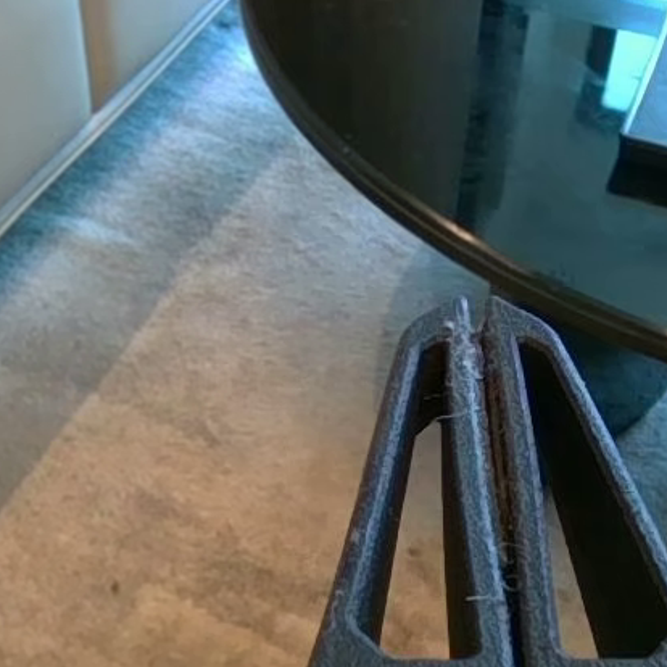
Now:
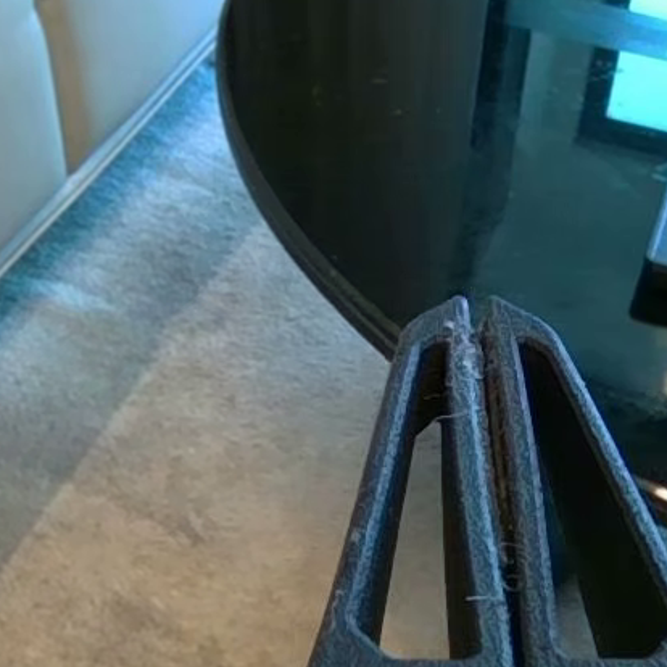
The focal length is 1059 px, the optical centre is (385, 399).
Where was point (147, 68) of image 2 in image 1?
[165, 17]
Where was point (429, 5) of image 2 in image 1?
out of view
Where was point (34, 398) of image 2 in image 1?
[61, 320]
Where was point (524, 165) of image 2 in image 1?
[516, 65]
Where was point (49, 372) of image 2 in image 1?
[74, 298]
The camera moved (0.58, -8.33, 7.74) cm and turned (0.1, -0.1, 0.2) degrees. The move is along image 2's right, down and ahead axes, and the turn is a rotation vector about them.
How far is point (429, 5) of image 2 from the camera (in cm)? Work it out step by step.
In image 1: out of view, so can't triangulate
Depth by eye ≈ 75.0 cm
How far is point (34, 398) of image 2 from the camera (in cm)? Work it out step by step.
In image 1: (61, 320)
Lens distortion: small
Without the rotation = (61, 320) rotated by (-0.1, 0.1, -0.2) degrees = (63, 323)
Shift in y = 323 − 398 = -75 px
Pixels from centre = 323 − 399 = -76 px
Depth = (focal length × move down − pixels from centre × move ahead) / shift = (1059 × (-8.33) − (-76) × 7.74) / (-75) = (-8821.47 − (-588.24)) / (-75) = -8233.23 / (-75) = 109.8 cm
